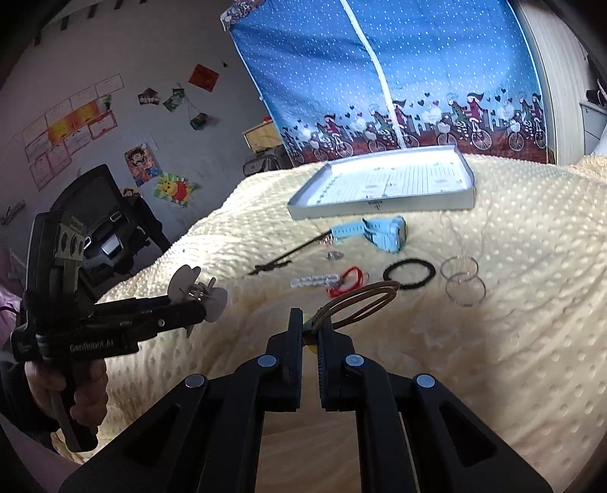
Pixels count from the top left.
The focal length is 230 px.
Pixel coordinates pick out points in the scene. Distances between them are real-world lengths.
Q: How far from the point at (266,135) is the point at (133,138)?
A: Roughly 1.31 meters
Q: What's the distance between the point at (371,251) and the point at (396,361)?
A: Roughly 0.17 meters
Q: From the camera, how far is the point at (141,131)?
A: Roughly 1.57 meters
Q: how far between the point at (179,107) and the point at (404,226)
A: Roughly 2.59 meters
Q: How far from the camera would you say the point at (371,251) is?
A: Roughly 0.31 meters
Q: How far away from the viewer does the point at (133,138) sit?
A: Roughly 1.52 meters
